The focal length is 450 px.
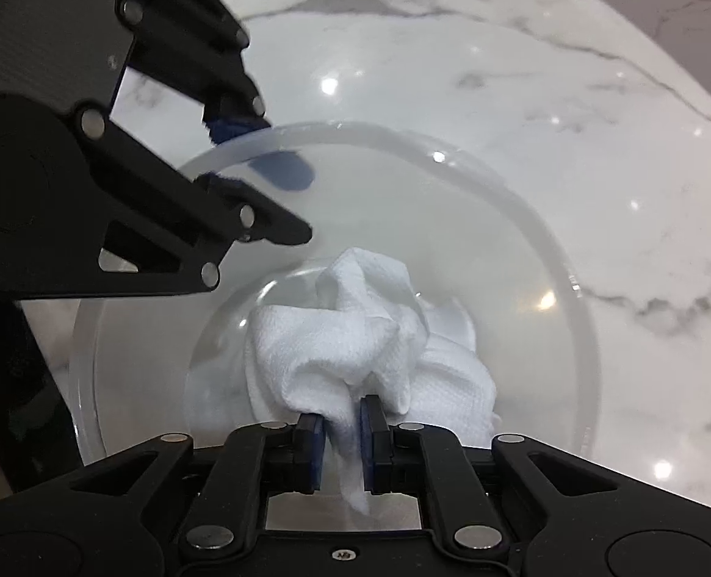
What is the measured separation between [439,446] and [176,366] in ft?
0.432

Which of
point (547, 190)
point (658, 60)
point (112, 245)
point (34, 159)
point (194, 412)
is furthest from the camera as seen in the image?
point (658, 60)

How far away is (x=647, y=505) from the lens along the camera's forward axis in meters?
0.053

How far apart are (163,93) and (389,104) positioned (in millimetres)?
137

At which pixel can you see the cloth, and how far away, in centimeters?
(367, 351), 12.5 centimeters

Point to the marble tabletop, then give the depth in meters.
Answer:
(562, 70), 0.291 meters

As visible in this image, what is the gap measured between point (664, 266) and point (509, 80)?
15.9 cm

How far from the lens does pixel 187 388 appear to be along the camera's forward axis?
18.2 centimetres

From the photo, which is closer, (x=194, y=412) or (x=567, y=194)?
(x=194, y=412)

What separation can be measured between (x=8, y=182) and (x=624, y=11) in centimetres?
146.9

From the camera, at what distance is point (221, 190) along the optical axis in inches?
5.29

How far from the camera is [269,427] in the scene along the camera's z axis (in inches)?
4.00

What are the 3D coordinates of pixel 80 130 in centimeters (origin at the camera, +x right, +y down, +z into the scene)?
(-6.0, -3.5, 8.4)

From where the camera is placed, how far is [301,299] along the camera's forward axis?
0.195m

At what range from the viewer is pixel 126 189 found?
10.3 cm

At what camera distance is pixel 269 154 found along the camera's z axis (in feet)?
0.494

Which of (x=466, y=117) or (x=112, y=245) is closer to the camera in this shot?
(x=112, y=245)

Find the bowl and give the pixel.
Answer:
(562, 265)

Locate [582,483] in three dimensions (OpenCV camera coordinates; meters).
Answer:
(0.041, 0.035, 0.070)

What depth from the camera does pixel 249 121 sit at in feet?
0.475
